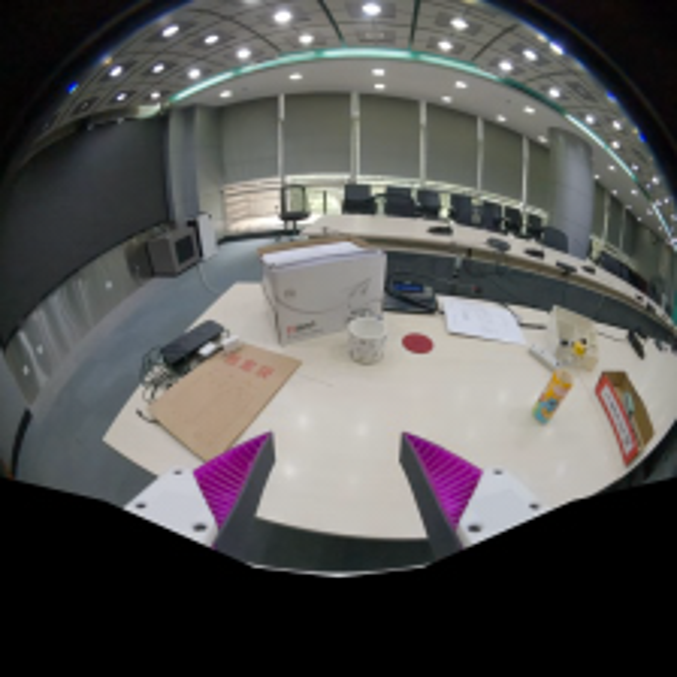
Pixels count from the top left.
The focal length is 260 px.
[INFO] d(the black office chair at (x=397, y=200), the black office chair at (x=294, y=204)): 78.1 inches
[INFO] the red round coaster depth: 28.4 inches
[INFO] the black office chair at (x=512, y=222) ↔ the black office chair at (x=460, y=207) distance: 61.8 inches
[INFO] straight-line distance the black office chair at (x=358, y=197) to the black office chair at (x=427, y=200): 54.6 inches
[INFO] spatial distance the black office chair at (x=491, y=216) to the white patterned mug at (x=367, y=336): 195.8 inches
